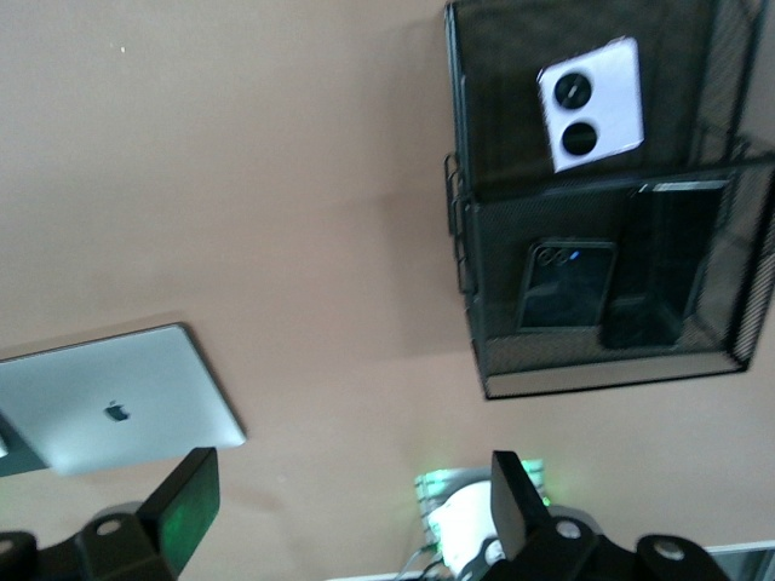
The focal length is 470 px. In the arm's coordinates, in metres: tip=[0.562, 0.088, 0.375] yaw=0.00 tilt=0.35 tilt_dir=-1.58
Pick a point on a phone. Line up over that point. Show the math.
Phone: at (566, 279)
Where the gripper would land: (376, 189)
Error right in the image ≈ 0.162 m
Error up in the image ≈ -0.044 m
Image right, in the arm's axes = (cos(yaw), sin(yaw)) = (cos(0.00), sin(0.00)) = (1.000, 0.000)
Image up, in the arm's axes = (-sin(yaw), cos(yaw)) = (0.000, 1.000)
Move = error right × image right + error up × image up = 0.162 × (1.000, 0.000) + (-0.044) × (0.000, 1.000) = (0.162, -0.044) m
New position = tip + move = (0.562, 0.088) + (0.162, -0.044) = (0.724, 0.044) m
Length of the move = √(0.162² + (-0.044)²) = 0.168 m
Lined up before the move (within 0.02 m)? 0.168 ≥ 0.02, so no
